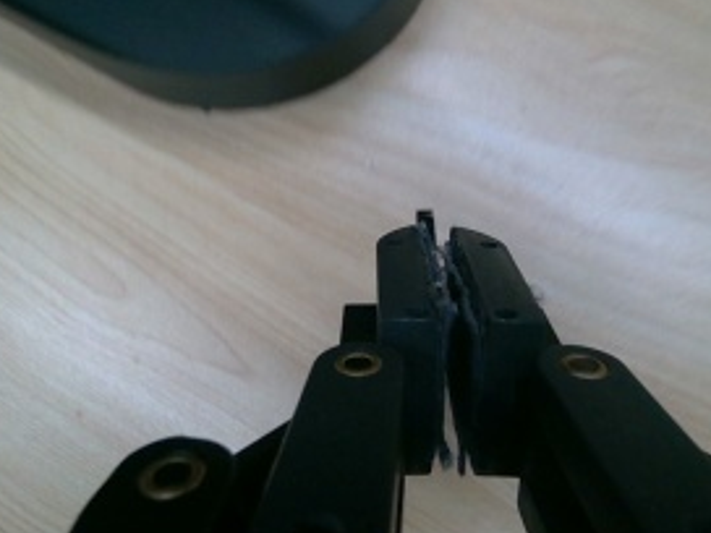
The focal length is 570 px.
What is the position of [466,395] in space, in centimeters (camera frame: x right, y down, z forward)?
(1.7, 2.0, 8.6)

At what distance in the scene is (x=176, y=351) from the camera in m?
0.189

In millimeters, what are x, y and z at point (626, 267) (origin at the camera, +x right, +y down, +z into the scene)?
(90, 0, 183)

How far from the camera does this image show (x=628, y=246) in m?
0.184

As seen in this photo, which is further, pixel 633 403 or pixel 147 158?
pixel 147 158

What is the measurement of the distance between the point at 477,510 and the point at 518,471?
0.105 m

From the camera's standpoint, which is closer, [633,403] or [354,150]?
[633,403]

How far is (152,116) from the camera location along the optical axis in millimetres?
198

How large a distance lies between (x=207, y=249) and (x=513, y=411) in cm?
13.5

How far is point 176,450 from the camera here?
0.063 meters

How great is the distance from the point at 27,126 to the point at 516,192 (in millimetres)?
169

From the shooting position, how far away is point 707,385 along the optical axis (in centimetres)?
17.7

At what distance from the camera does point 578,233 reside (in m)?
0.185

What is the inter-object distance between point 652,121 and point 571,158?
0.104 ft

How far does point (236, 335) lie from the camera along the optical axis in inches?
7.40

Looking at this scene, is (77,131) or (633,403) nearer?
(633,403)

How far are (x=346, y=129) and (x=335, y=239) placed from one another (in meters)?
0.038

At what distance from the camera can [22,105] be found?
202 millimetres

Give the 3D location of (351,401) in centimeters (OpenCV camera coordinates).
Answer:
(0.0, 1.6, 6.8)

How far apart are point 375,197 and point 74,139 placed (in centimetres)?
10.5

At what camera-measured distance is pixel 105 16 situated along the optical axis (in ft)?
0.663
